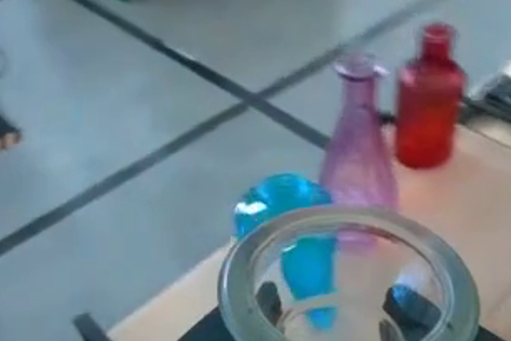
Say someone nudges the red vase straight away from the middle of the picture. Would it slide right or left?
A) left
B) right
B
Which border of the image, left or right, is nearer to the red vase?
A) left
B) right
B
